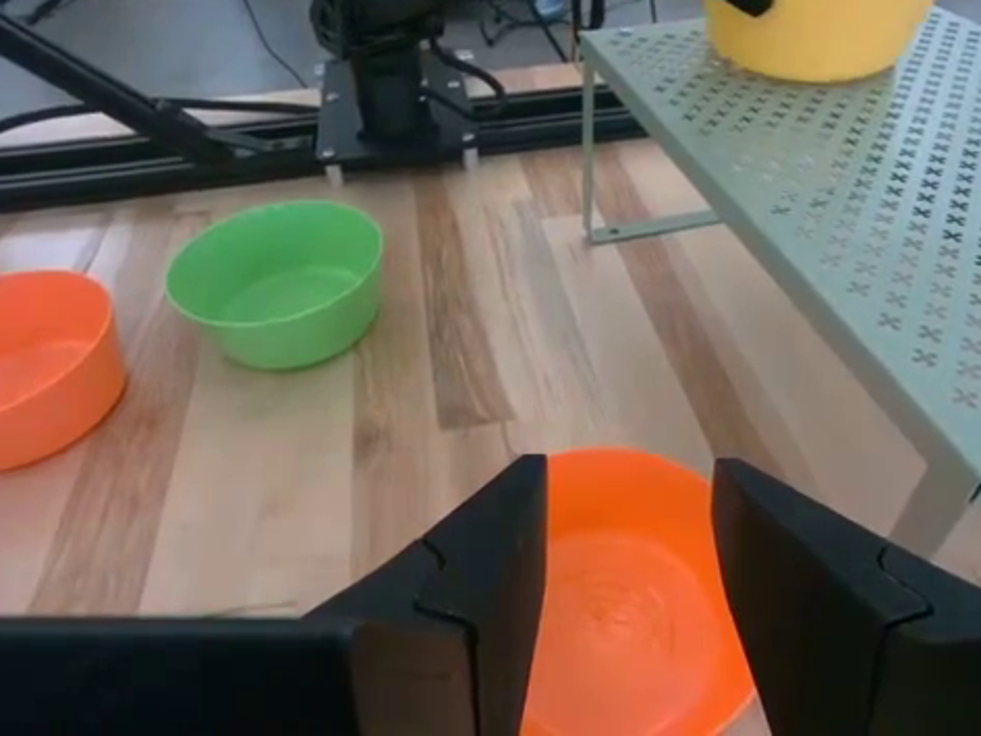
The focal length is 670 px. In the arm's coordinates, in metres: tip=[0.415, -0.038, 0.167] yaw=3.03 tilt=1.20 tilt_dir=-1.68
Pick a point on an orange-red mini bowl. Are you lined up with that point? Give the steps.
Orange-red mini bowl: pixel (617, 593)
Spot straight below the gripper: below the picture
Gap right in the picture ≈ 0.005 m
Gap up in the picture ≈ 0.077 m
Picture right, in the arm's axes = (cos(yaw), sin(yaw)) = (cos(3.03), sin(3.03)) = (-0.994, 0.111)
Picture up, in the arm's axes = (-sin(yaw), cos(yaw)) = (-0.111, -0.994)
Move = gap right · picture right + gap up · picture up = 0.005 · (-0.994, 0.111) + 0.077 · (-0.111, -0.994) = (-0.014, -0.076) m
Target = tip + move = (0.415, -0.038) + (-0.014, -0.076) = (0.401, -0.114) m
Length of the move = √((-0.014)² + (-0.076)²) = 0.077 m
Lined up (within 0.02 m)? 0.077 ≥ 0.02, so no
